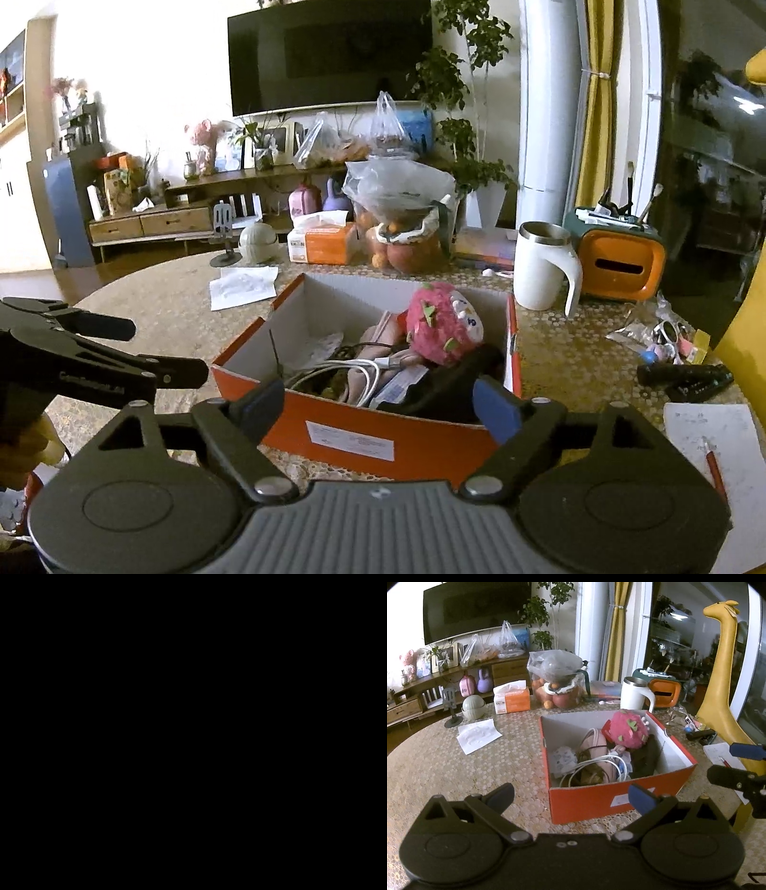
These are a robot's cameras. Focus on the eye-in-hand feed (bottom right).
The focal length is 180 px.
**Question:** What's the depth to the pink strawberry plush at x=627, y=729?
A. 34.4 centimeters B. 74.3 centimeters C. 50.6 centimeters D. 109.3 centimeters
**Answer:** A.

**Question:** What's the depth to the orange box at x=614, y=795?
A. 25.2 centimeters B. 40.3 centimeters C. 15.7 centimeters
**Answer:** A.

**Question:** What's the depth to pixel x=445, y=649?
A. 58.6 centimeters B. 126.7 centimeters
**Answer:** B.

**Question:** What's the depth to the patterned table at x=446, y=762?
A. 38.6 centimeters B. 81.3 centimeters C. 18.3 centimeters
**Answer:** A.

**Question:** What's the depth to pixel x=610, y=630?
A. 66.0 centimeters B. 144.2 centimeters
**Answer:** B.

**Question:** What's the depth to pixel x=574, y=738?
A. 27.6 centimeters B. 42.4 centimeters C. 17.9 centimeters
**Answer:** B.

